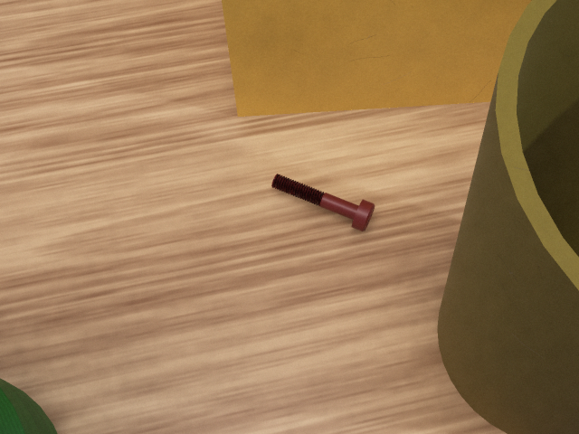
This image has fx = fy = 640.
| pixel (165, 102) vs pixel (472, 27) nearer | pixel (472, 27) |
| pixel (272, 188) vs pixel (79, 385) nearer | pixel (79, 385) |
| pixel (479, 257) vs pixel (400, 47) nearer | pixel (479, 257) |
